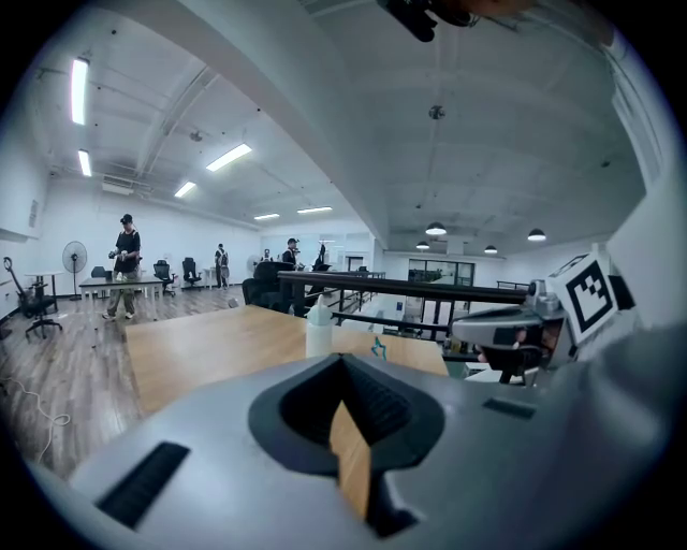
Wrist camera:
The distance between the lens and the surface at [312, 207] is 533.5 centimetres.
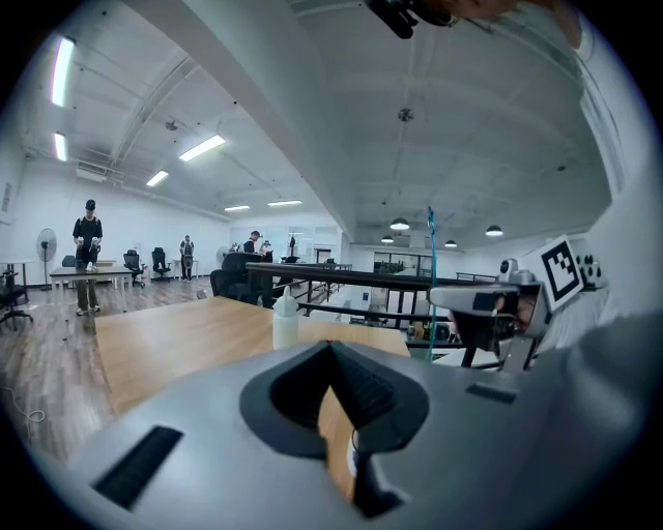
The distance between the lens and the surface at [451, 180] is 349.2 centimetres.
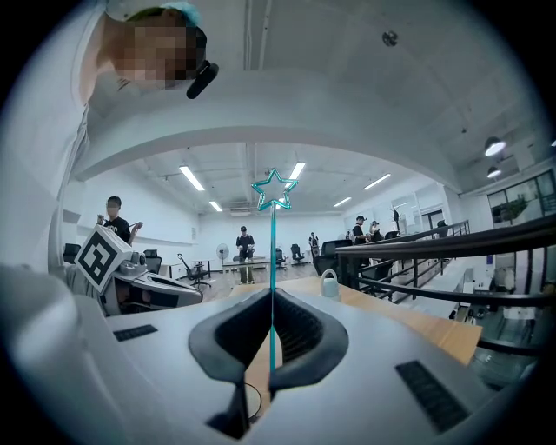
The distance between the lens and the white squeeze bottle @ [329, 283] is 41.4 centimetres.
